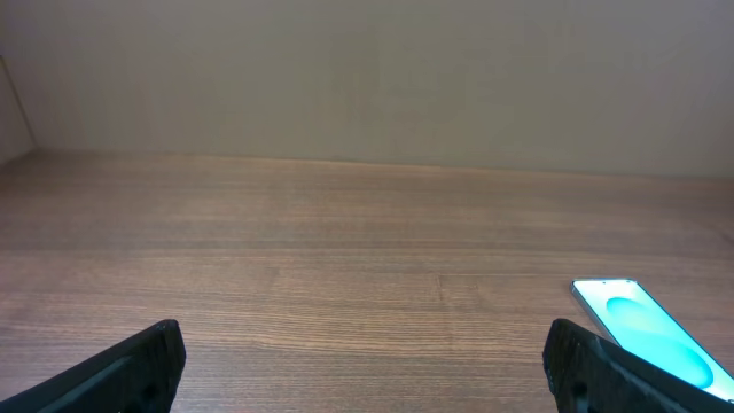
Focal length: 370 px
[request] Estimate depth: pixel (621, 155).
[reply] 0.629 metres.
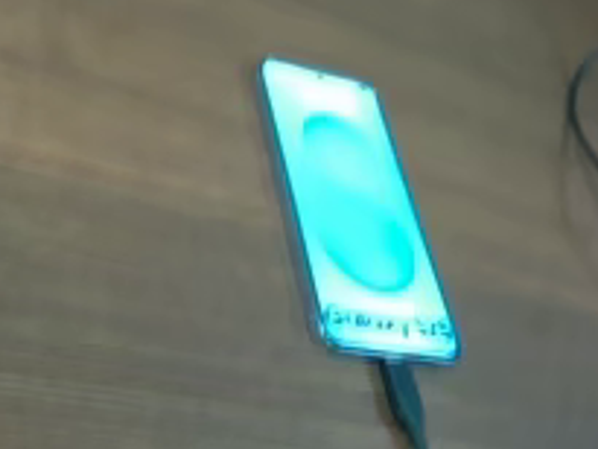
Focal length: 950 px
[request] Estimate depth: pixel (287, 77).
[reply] 0.447 metres.
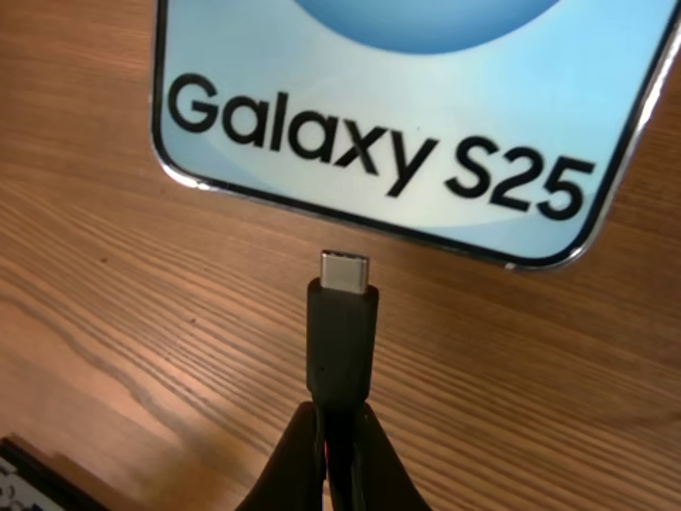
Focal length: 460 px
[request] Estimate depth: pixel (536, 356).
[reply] 0.268 metres.
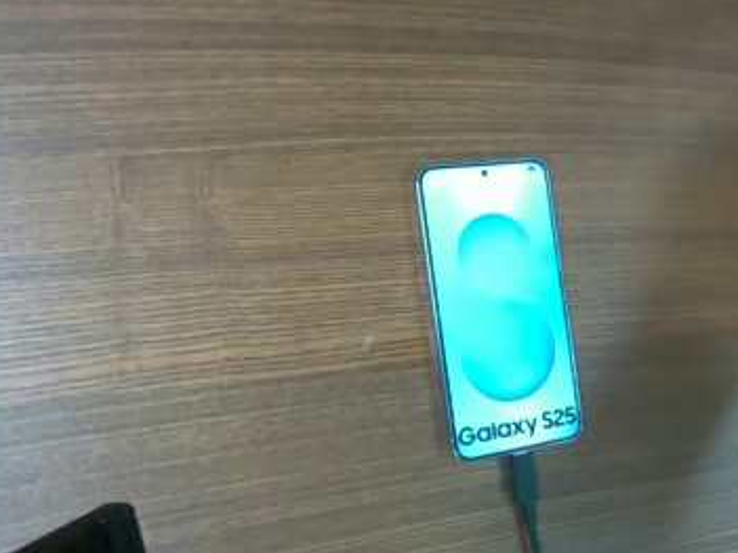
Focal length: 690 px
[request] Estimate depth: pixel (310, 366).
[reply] 0.327 metres.
